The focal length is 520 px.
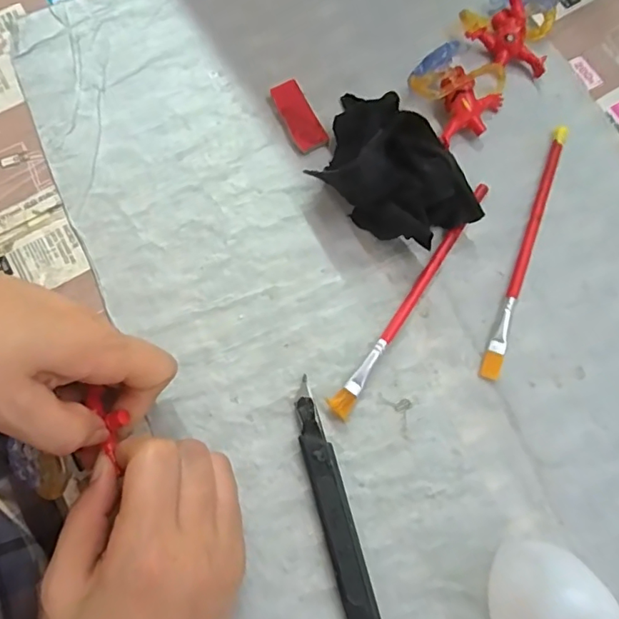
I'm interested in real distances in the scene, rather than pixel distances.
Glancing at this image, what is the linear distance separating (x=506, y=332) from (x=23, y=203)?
0.272m

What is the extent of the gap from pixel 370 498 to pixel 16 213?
243 mm

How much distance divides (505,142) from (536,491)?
0.193 metres

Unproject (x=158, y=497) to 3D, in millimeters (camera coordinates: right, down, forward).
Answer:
(-57, 71, 196)

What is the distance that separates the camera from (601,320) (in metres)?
0.283

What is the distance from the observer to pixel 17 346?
183 millimetres

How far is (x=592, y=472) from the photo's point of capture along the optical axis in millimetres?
262

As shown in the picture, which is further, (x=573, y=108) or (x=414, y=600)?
(x=573, y=108)

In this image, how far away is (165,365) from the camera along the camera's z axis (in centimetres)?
23.1

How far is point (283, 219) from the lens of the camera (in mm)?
291

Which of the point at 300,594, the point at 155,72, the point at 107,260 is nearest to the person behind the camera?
the point at 300,594

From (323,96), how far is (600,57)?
0.568 feet

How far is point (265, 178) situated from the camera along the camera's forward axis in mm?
296

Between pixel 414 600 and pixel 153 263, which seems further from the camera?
pixel 153 263

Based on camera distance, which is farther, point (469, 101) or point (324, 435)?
point (469, 101)

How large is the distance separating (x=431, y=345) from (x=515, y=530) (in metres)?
0.096

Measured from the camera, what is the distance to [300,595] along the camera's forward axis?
0.800 feet

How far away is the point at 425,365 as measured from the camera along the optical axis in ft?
0.891

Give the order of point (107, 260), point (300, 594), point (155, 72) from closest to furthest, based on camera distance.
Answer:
point (300, 594)
point (107, 260)
point (155, 72)

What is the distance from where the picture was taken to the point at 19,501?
347mm

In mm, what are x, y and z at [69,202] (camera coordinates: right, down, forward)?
(-134, -60, 286)

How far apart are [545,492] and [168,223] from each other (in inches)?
9.40

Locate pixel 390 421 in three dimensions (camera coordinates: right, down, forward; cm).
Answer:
(4.1, 5.7, 26.5)
